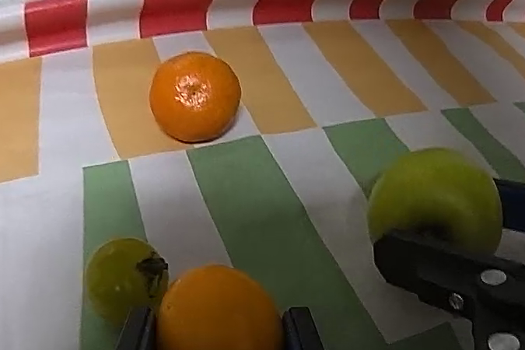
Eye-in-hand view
Question: Assuming grippers parked at each side edge of the image and the closer one picks things up, will the right gripper pick up the small yellow-green fruit at pixel (121, 279)?
Answer: no

Question: Which of the image's two halves, left or right, should you print if you want the small yellow-green fruit at pixel (121, 279) out of the print?
Answer: right

